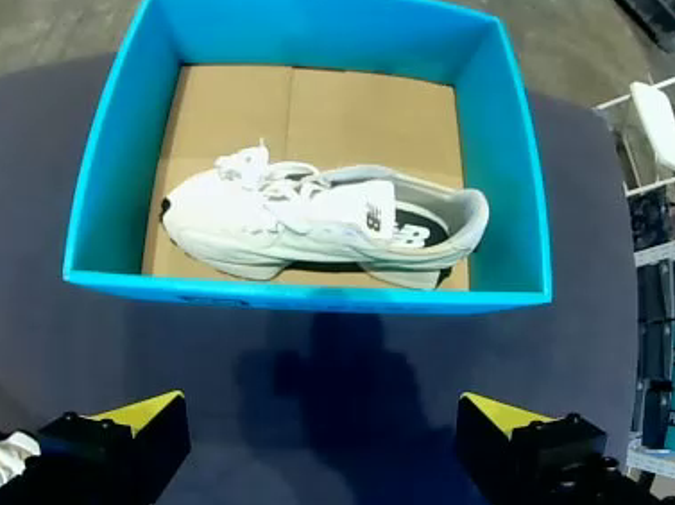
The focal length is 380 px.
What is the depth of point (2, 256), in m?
0.352
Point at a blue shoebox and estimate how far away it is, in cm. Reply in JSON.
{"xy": [296, 24], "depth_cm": 34.8}
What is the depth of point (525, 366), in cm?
39.0
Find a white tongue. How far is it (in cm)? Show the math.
Pixel: (364, 203)
Edge pixels: (308, 209), (394, 209)
Size in the image = 394 - 308 = 86 px
Real size ~ 6.8 cm
Depth = focal length * real size / size in the image = 380 * 6.8 / 86 = 30.0 cm
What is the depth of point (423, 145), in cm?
42.0
